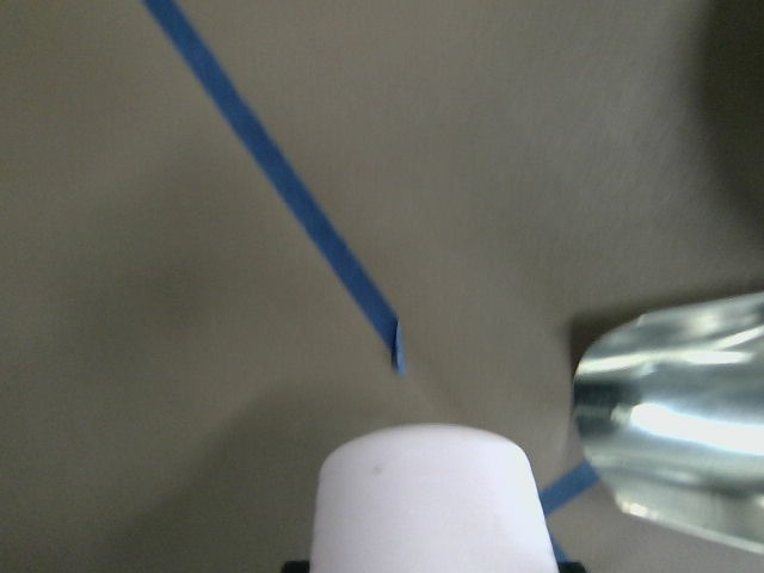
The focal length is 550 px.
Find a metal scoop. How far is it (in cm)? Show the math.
Position in the image: (676, 418)
Opposite edges: (668, 308), (668, 523)
Span in pixels = 523 - 308 = 215 px
True span ~ 8.4 cm
Depth = focal length * true span / span in pixels = 550 * 8.4 / 215 = 21.5 cm
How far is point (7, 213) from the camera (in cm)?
20.1
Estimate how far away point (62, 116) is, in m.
0.196
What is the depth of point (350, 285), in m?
0.203
